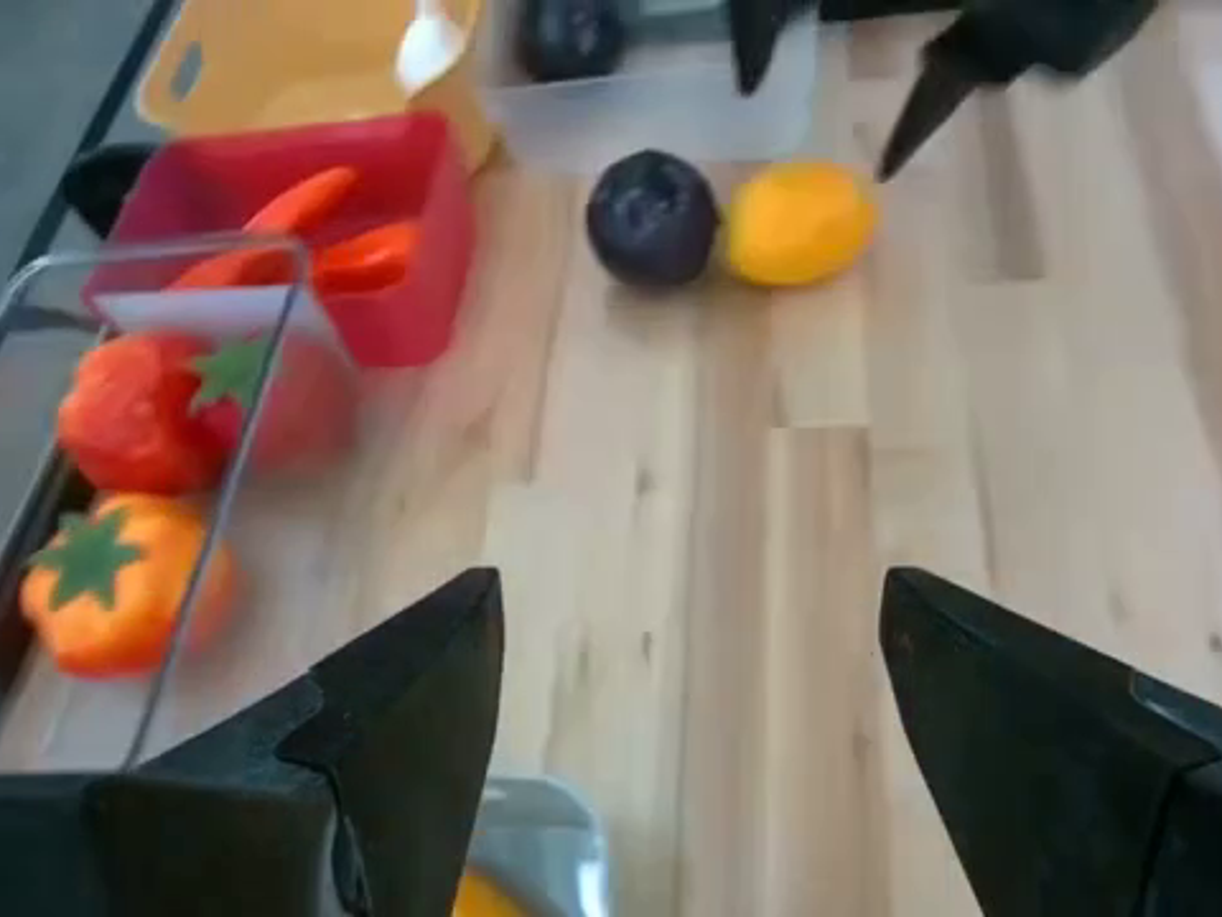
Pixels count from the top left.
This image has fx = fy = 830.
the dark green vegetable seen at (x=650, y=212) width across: 6.4 centimeters
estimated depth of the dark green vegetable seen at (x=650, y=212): 39.6 centimeters
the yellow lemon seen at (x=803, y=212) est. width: 7.0 centimeters
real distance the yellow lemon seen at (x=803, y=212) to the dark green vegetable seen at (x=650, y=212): 7.2 centimeters
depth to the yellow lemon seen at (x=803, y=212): 38.5 centimeters
